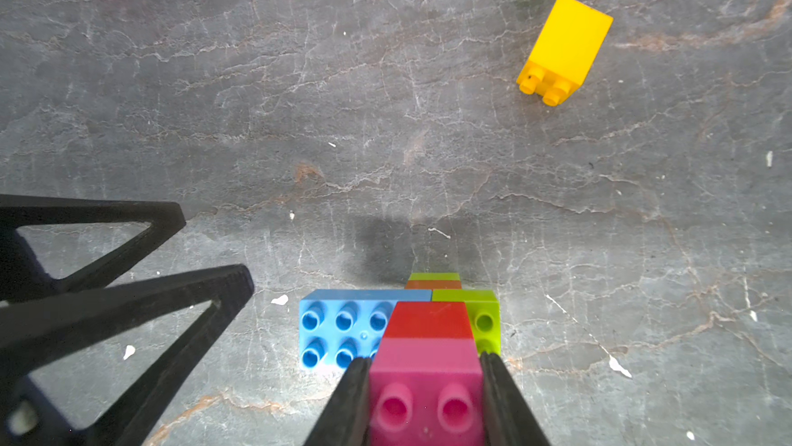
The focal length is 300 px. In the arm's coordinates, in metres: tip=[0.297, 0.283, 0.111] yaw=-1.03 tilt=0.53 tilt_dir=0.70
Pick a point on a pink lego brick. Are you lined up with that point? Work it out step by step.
Pink lego brick: at (425, 373)
Going straight down, the gripper lands at: (426, 371)
Offset right in the picture ≈ 0.001 m
Offset up in the picture ≈ 0.006 m
Picture right, in the arm's axes = (cos(yaw), sin(yaw)) = (cos(-1.03), sin(-1.03)) = (0.515, -0.857)
Picture up, in the arm's axes = (-sin(yaw), cos(yaw)) = (0.857, 0.515)
Move = offset right · picture right + offset up · picture up = 0.001 · (0.515, -0.857) + 0.006 · (0.857, 0.515) = (0.006, 0.002) m
New position = tip + move = (0.297, 0.283) + (0.006, 0.002) = (0.303, 0.285) m
Length of the move = √(0.006² + 0.002²) = 0.006 m
Lined up (within 0.02 m)? 0.006 < 0.02, so yes
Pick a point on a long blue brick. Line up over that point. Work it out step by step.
Long blue brick: at (344, 318)
Going straight down, the gripper lands at: (426, 371)
Offset right in the picture ≈ -0.044 m
Offset up in the picture ≈ 0.001 m
Picture right, in the arm's axes = (cos(yaw), sin(yaw)) = (cos(-1.03), sin(-1.03)) = (0.515, -0.857)
Picture up, in the arm's axes = (-sin(yaw), cos(yaw)) = (0.857, 0.515)
Move = offset right · picture right + offset up · picture up = -0.044 · (0.515, -0.857) + 0.001 · (0.857, 0.515) = (-0.022, 0.038) m
New position = tip + move = (0.297, 0.283) + (-0.022, 0.038) = (0.275, 0.321) m
Length of the move = √((-0.022)² + 0.038²) = 0.044 m
Lined up already (within 0.02 m)? 0.044 ≥ 0.02, so no
